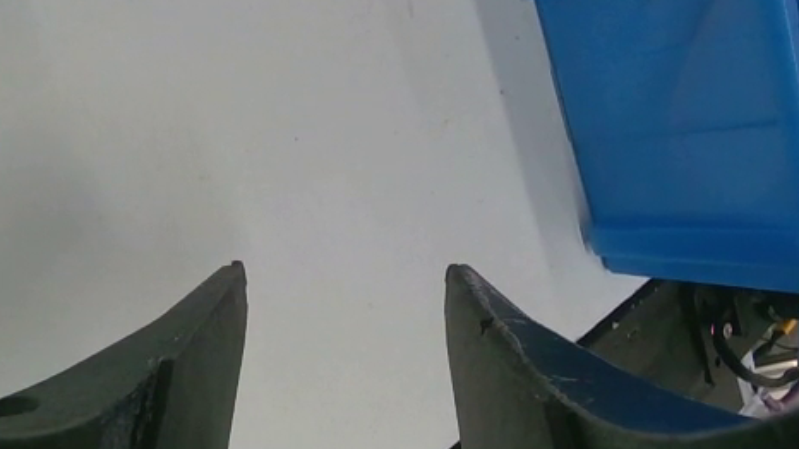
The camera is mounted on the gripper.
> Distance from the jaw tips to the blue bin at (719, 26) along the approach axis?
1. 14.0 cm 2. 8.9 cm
1
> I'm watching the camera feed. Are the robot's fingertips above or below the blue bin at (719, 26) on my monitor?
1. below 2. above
1
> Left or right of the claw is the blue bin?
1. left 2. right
2
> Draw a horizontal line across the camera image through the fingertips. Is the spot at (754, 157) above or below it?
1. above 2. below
1
